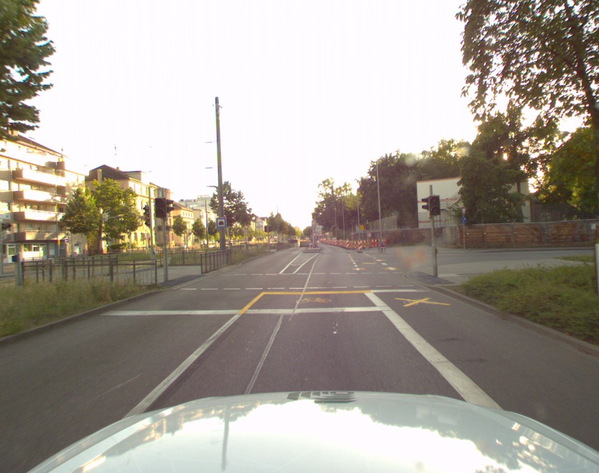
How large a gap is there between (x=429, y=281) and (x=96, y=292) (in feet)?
33.1

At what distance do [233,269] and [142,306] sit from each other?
11.0 metres

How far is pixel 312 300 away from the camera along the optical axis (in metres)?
10.1

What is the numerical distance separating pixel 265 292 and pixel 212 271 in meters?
8.52

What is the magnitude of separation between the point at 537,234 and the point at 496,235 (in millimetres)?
3267

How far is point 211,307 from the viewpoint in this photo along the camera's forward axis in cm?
940

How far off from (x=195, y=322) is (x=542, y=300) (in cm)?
618

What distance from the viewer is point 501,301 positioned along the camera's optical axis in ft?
26.4

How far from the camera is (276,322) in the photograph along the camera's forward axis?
7565 millimetres

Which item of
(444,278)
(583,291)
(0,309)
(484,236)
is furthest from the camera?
(484,236)

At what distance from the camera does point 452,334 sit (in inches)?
245

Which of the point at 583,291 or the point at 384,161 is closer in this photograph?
the point at 583,291

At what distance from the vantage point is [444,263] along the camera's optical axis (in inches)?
846

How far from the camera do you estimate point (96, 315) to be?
8705mm

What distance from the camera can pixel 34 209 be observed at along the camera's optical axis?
198 ft

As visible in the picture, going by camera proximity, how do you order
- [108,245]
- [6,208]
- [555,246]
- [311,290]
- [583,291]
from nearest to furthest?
1. [583,291]
2. [311,290]
3. [555,246]
4. [6,208]
5. [108,245]

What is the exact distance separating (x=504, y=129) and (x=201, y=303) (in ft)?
26.8

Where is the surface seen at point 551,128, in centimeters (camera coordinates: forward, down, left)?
(993, -265, -628)

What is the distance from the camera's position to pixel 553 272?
375 inches

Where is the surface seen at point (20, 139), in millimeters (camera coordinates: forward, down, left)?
(7974, -1808, 5255)

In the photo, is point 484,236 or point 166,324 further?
point 484,236

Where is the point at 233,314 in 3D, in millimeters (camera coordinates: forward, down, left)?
(8569, 1597, 1350)

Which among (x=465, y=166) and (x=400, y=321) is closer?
(x=400, y=321)
